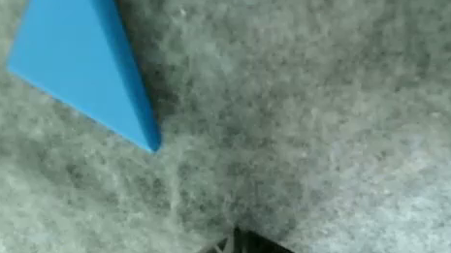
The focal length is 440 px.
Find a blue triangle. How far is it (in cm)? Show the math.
Pixel: (84, 49)
Opposite edges: (20, 77), (128, 40)
Span in the image = sqrt((128 - 20)^2 + (77 - 40)^2) = 114 px
True span: about 2.3 cm
Depth = focal length * true span / span in the image = 440 * 2.3 / 114 = 8.9 cm
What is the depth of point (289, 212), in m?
0.112
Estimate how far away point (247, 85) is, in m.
0.098
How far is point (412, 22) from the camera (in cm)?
8.9
